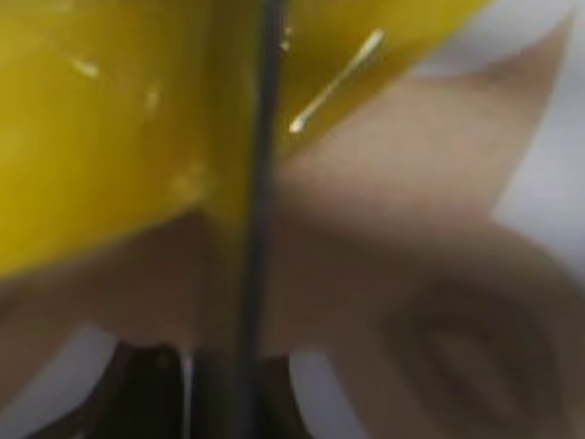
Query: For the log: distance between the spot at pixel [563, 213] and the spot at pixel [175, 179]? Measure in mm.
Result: 64 mm
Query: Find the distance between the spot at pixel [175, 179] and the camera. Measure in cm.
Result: 11.2 cm
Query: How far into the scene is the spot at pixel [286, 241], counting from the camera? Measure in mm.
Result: 142 mm
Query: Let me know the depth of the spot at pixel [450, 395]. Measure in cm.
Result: 14.9 cm
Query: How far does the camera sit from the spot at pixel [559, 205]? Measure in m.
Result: 0.150 m
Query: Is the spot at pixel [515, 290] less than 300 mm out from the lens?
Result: yes
